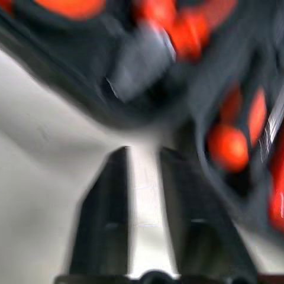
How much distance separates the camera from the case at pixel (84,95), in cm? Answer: ~11.4 cm
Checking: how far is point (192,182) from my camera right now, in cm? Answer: ~7.3 cm
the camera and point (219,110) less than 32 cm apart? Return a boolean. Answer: true
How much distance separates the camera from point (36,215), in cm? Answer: ~10.5 cm
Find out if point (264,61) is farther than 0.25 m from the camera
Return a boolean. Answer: false
